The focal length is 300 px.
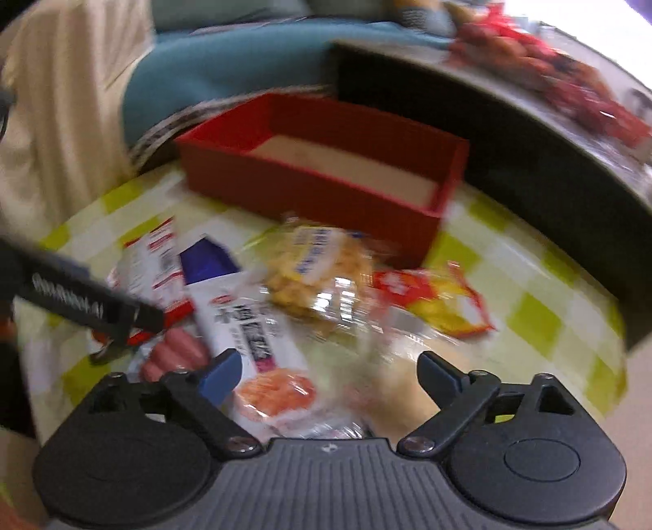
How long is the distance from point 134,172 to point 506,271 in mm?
454

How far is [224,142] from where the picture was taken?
339mm

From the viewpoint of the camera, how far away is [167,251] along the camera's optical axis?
0.237 meters

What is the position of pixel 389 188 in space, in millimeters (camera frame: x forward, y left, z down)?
(340, -71, -111)

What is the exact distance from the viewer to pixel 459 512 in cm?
3.6

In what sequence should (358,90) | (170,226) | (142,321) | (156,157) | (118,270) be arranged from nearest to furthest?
(142,321), (118,270), (170,226), (156,157), (358,90)

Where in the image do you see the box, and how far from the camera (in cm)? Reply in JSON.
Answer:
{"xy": [310, 192], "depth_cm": 24.5}

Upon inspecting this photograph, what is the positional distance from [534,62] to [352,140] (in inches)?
17.86

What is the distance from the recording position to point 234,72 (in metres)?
0.317

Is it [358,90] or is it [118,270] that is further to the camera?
[358,90]

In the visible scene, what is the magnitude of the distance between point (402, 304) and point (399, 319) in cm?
4.7

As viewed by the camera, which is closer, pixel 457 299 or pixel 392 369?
pixel 392 369

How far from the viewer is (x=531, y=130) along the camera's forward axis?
24.9 cm

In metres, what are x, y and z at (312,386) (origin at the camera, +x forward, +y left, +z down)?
(0.188, 0.010, 0.066)

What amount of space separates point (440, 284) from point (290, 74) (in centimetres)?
37.6

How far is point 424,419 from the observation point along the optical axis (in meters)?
0.155

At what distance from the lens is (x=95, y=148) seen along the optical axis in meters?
0.261

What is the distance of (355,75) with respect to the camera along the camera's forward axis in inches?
15.55
